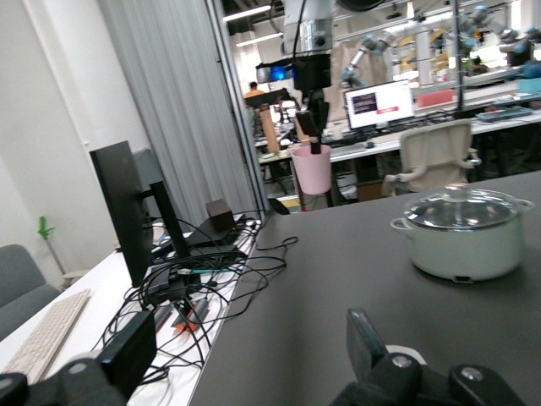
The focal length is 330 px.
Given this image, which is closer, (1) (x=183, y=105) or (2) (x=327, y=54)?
(2) (x=327, y=54)

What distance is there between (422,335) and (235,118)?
3.262 feet

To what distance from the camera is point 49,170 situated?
7.018 feet

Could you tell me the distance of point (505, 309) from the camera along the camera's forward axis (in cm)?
61.7

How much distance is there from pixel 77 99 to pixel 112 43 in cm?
68.2

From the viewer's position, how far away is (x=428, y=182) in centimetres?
213.0

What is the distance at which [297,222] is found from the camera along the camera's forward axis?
1.29m

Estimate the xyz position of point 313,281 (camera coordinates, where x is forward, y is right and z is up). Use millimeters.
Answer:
(869, 106, -198)

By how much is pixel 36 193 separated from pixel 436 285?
8.150 ft

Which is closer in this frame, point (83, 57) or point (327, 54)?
point (327, 54)

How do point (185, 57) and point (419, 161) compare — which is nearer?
point (419, 161)

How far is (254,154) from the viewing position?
132.7 cm

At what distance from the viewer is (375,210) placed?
1.23 meters

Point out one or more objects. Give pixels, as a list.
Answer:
- cup (312,167)

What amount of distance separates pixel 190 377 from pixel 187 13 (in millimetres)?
2376

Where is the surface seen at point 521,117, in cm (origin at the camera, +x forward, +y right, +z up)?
(219.4, 168.1, 60.4)

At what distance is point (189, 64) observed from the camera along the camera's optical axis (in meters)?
2.36

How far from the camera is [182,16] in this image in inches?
89.37
